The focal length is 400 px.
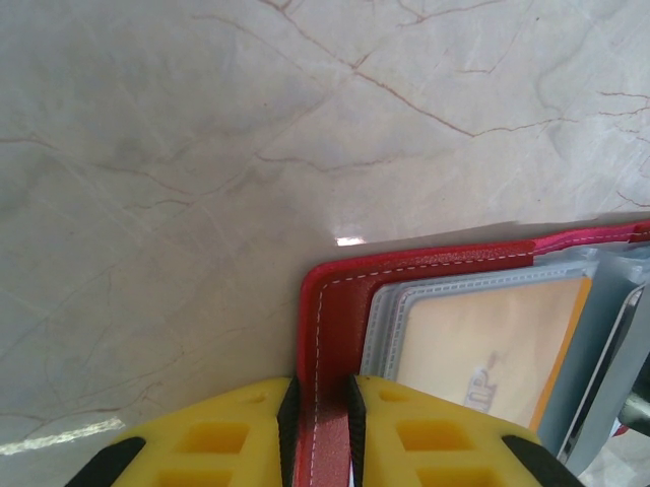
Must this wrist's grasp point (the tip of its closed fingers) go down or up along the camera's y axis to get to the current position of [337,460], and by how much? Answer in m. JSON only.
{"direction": "down", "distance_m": 0.018}

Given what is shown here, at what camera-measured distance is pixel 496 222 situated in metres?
0.094

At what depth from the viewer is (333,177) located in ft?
0.239

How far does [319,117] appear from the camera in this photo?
0.067 meters

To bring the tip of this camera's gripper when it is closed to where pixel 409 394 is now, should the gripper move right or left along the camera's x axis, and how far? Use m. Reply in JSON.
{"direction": "right", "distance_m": 0.017}

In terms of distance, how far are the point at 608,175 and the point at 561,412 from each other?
73 mm

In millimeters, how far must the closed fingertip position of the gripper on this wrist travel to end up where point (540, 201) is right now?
71

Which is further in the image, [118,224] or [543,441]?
[543,441]

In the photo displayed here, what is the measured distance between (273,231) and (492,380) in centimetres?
7.2

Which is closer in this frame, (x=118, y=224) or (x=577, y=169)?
(x=118, y=224)

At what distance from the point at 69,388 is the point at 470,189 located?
8.8cm

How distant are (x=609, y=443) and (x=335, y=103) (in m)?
0.216

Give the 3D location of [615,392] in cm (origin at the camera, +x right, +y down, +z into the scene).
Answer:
(9.5, 4.7, 12.6)

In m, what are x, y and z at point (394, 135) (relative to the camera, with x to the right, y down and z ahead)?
(0.014, -0.020, 0.074)

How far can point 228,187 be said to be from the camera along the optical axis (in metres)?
0.066

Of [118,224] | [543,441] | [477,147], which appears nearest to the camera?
[118,224]

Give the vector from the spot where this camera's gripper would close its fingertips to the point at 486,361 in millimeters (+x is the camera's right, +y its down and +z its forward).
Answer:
(41, -6, 7)

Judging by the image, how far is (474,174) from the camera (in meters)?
0.085

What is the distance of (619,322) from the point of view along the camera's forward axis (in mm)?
110

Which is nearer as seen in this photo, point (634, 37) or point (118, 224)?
point (118, 224)

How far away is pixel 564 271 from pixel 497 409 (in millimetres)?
43

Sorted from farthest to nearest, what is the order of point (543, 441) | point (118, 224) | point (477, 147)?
point (543, 441)
point (477, 147)
point (118, 224)

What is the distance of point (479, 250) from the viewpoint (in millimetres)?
90

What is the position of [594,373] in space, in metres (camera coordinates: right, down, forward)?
(0.082, 0.038, 0.117)

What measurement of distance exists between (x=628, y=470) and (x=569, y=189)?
8.16 inches

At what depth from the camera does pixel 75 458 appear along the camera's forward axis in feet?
0.251

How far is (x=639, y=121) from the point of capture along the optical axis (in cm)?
9.9
